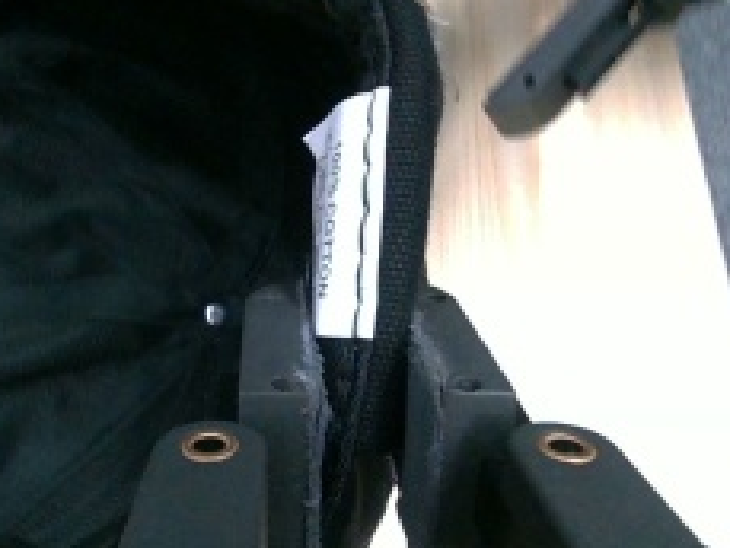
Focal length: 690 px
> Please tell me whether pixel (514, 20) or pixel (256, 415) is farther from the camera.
pixel (514, 20)
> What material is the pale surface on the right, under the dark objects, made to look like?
Wood
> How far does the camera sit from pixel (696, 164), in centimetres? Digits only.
26.3
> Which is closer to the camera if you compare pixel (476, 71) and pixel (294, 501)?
pixel (294, 501)
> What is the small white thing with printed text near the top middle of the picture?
Label
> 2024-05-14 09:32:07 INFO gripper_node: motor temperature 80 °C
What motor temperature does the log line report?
The log line reports a motor temperature of 80 °C.
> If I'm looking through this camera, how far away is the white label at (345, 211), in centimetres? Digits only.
9.4
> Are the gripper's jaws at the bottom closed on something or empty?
They are closed on the edge of the black fabric item.
